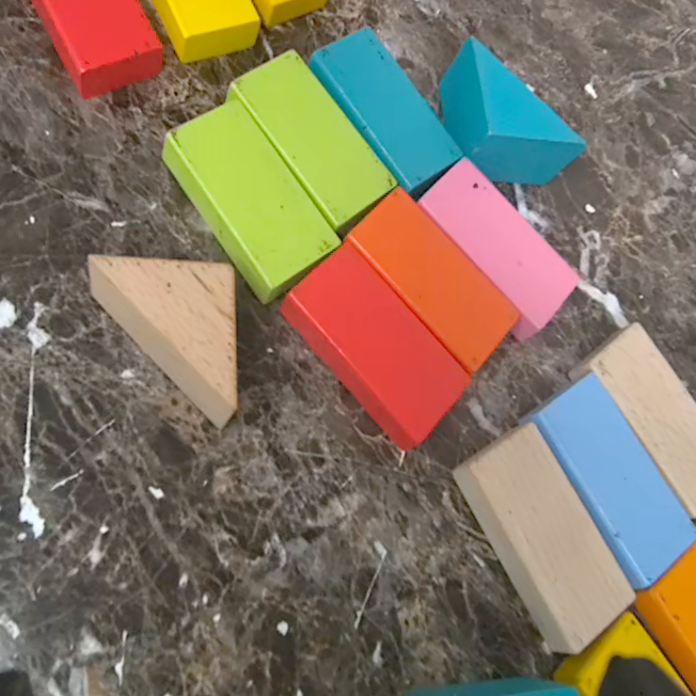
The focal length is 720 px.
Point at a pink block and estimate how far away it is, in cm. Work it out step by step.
Pixel: (465, 204)
Edge pixels: (434, 183), (554, 315)
Size in the image = √((554 − 434)² + (315 − 183)²) = 178 px
Real size ≈ 6.0 cm
Distance from the camera = focal length × real size ÷ size in the image = 720 × 6.0 ÷ 178 = 24.3 cm
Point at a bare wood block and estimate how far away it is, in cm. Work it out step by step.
Pixel: (557, 559)
Edge pixels: (504, 565), (589, 516)
Size in the image = √((589 − 504)² + (565 − 516)²) = 98 px
Real size ≈ 3.2 cm
Distance from the camera = focal length × real size ÷ size in the image = 720 × 3.2 ÷ 98 = 23.5 cm
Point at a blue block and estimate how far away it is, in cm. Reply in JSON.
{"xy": [629, 497], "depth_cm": 23.5}
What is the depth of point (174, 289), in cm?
20.1
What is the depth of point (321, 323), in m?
0.23
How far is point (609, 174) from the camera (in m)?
0.30
